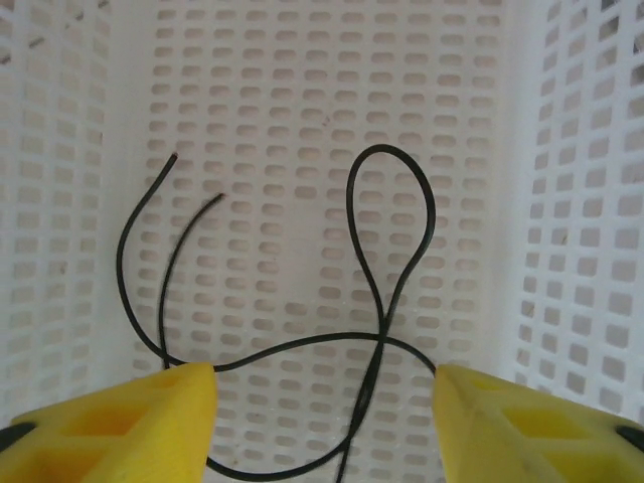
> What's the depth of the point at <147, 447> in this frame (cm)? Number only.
6.0
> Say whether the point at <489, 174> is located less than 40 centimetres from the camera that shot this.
Yep.
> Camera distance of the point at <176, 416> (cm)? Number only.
7.1
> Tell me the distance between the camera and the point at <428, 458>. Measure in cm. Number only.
18.5
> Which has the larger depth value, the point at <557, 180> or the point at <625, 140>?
point at <557, 180>
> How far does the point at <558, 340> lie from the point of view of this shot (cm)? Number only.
14.8
